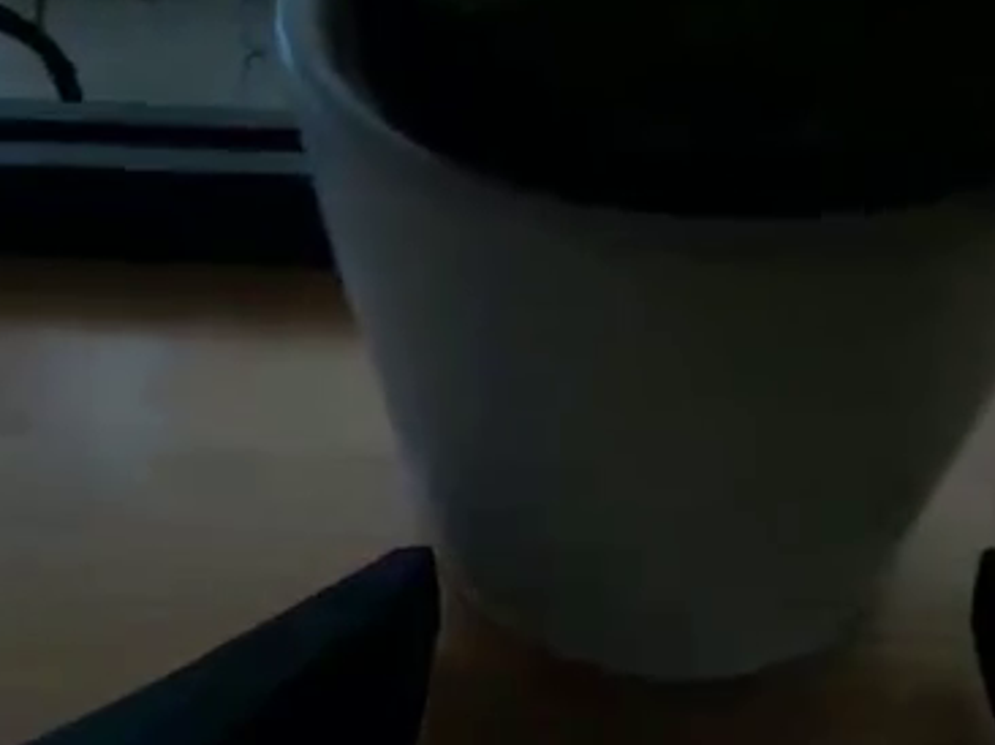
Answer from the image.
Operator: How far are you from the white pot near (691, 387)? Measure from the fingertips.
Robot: Roughly 4 centimeters.
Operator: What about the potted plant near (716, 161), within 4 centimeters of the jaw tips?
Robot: No.
